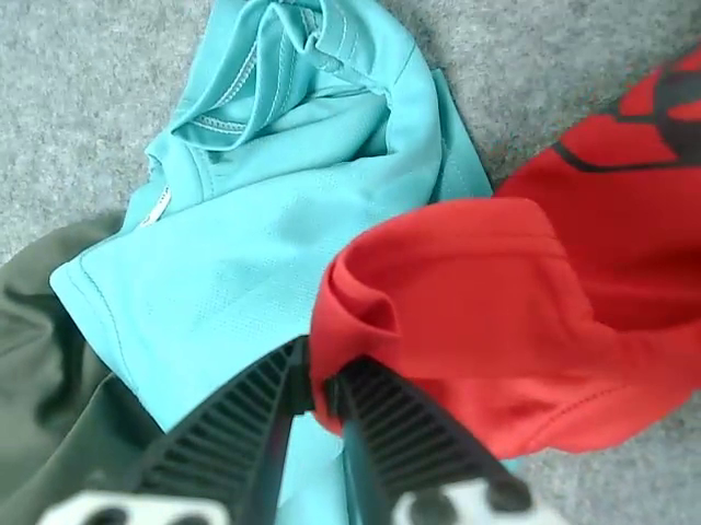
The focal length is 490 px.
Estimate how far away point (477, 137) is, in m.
0.206
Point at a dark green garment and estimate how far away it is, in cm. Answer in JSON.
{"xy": [49, 416], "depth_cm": 20.7}
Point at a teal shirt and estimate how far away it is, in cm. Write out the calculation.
Pixel: (275, 219)
Edge pixels: (70, 312), (417, 49)
Size in pixels = √((417 - 70)² + (312 - 49)²) = 435 px
Actual size ≈ 17.6 cm
Distance = focal length · actual size / size in pixels = 490 · 17.6 / 435 = 19.8 cm
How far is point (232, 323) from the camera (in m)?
0.189
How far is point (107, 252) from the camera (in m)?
0.201
